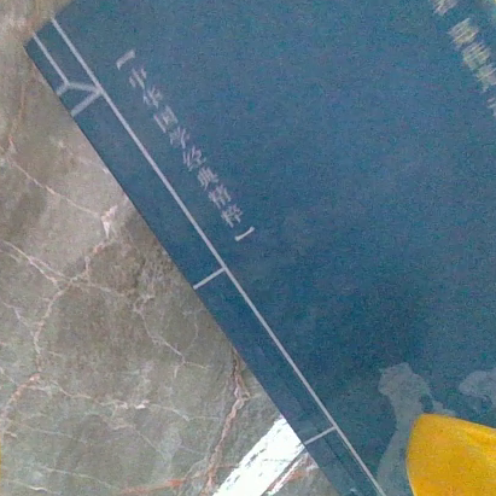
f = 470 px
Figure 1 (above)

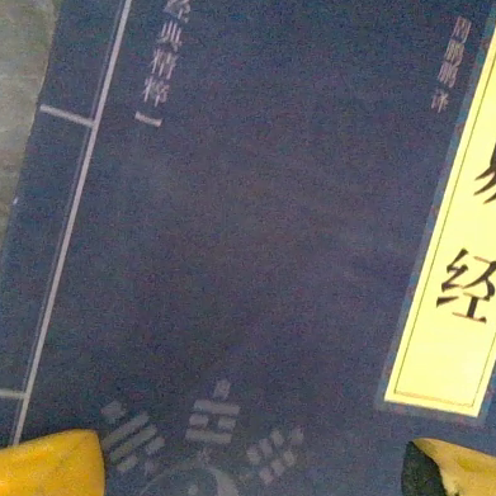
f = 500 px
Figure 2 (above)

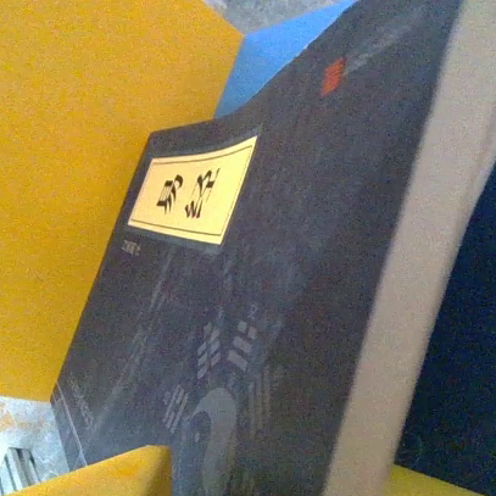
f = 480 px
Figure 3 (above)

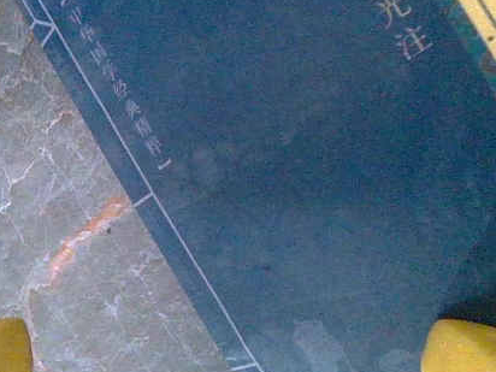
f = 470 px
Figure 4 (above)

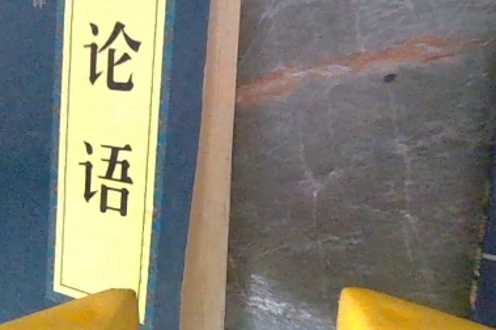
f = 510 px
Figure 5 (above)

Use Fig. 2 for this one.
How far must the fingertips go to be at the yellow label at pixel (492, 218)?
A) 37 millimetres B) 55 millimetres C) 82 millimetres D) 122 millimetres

C) 82 millimetres

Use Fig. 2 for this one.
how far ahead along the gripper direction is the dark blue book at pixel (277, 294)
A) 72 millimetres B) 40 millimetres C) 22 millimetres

C) 22 millimetres

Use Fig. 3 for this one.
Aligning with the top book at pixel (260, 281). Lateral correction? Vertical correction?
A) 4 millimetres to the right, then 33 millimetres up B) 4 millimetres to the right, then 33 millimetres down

A) 4 millimetres to the right, then 33 millimetres up

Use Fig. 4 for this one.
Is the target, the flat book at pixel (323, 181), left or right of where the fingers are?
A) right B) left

A) right

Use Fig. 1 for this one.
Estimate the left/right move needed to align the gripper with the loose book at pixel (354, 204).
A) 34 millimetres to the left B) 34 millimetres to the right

B) 34 millimetres to the right

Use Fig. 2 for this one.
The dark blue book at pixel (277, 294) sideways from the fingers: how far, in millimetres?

5 millimetres to the right

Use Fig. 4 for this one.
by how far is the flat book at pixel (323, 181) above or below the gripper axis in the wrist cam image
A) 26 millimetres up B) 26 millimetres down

A) 26 millimetres up

